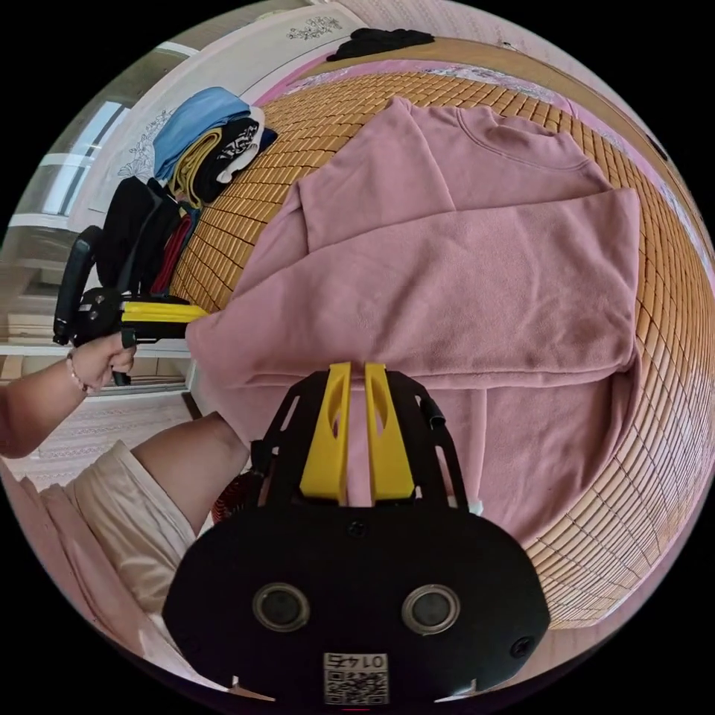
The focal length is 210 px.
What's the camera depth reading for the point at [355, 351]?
about 7.1 in

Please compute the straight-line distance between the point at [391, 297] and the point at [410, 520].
about 6.5 in

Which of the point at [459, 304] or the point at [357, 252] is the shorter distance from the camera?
the point at [459, 304]

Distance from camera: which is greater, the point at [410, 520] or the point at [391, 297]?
the point at [391, 297]

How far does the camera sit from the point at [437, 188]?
about 6.7 in

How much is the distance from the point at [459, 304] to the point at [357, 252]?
about 4.2 in

